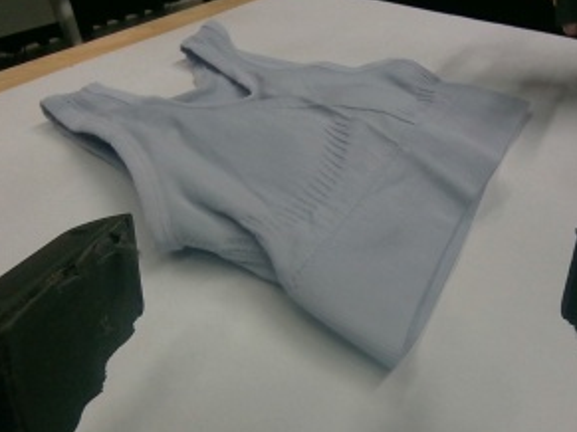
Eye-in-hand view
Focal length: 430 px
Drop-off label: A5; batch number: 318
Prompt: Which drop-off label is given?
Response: The drop-off label is A5.

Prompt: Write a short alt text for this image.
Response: A pale sleeveless top is laid out on a white tabletop in front of a robot gripper.

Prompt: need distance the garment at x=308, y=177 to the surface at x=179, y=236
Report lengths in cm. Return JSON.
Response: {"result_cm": 8.0}

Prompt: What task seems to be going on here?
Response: Handling or folding clothing

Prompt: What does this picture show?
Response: A light blue-grey sleeveless top lies on a white surface, with dark gripper jaws at the edges of the view.

